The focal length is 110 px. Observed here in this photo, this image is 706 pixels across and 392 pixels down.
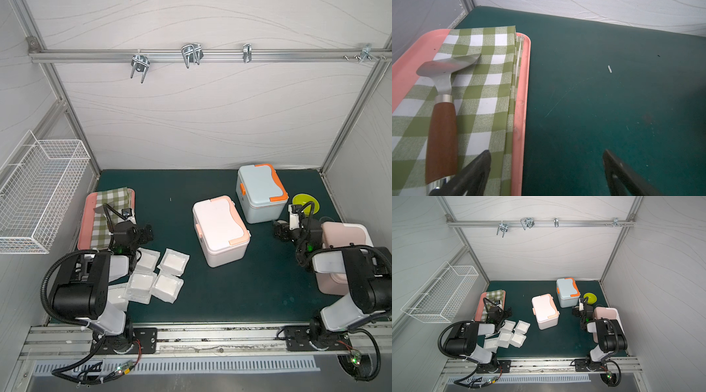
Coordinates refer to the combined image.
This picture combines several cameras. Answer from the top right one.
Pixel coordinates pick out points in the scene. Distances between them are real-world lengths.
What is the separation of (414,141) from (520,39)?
0.212 metres

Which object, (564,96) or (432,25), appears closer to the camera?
(564,96)

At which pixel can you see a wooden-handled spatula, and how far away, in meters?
(442, 135), 0.122 meters

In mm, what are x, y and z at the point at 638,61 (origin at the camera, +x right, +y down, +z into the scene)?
(194, -75, 247)

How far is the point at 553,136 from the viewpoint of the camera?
0.151 metres

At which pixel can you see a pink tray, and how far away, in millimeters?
(525, 83), 183 millimeters

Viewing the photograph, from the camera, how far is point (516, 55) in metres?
0.205

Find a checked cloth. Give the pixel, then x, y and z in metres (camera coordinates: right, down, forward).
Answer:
(484, 83), at (-0.098, -0.021, 0.172)

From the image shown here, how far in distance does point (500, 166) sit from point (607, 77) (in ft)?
0.705

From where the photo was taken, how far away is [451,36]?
0.720 ft

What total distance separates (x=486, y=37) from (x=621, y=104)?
269mm

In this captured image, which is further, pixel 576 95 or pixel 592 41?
pixel 592 41

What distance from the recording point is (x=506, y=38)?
8.56 inches

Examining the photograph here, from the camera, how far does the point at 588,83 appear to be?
204mm

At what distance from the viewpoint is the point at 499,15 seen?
0.992 ft

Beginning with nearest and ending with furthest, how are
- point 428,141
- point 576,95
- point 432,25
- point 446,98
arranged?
point 428,141
point 446,98
point 576,95
point 432,25

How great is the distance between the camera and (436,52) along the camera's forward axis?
0.666ft

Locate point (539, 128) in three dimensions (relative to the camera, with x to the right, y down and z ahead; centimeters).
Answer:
(-1.3, 3.8, 15.5)

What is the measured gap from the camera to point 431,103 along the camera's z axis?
15.0 centimetres

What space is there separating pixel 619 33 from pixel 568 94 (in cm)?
25.3
